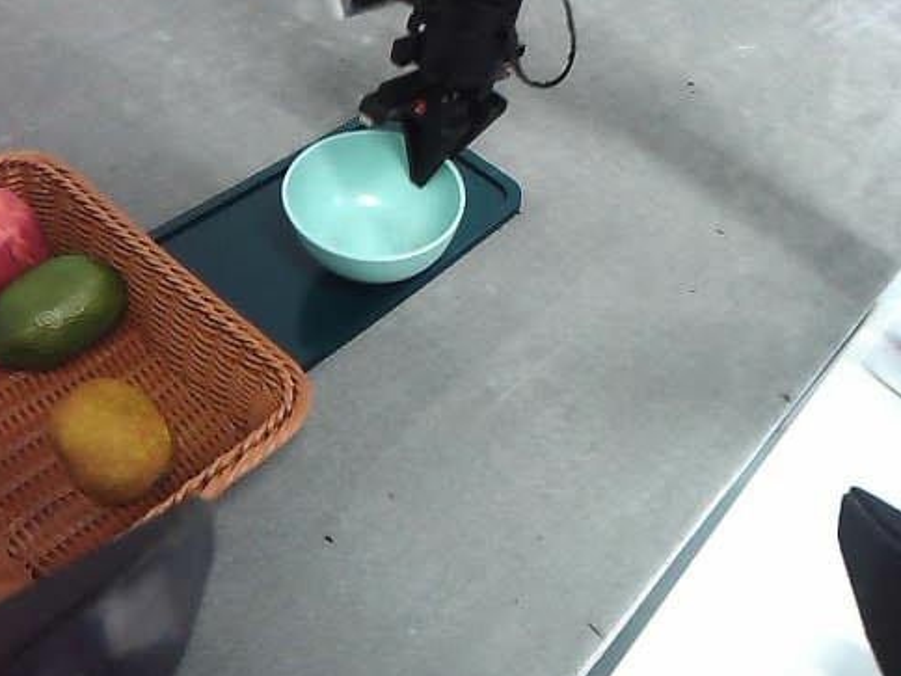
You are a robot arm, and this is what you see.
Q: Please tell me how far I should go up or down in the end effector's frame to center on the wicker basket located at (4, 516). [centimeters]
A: 19.4 down
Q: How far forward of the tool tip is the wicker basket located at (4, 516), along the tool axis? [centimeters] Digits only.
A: 28.7
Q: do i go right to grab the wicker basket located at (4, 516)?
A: no
